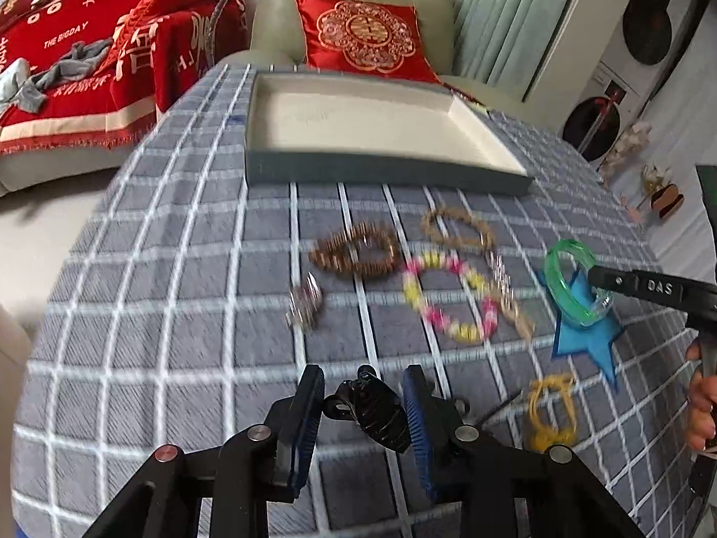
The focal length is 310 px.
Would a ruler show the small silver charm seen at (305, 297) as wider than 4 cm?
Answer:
nope
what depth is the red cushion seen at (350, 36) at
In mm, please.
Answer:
681
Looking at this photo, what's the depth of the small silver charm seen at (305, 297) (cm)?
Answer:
18.0
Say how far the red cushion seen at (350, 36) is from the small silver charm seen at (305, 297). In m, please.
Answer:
0.896
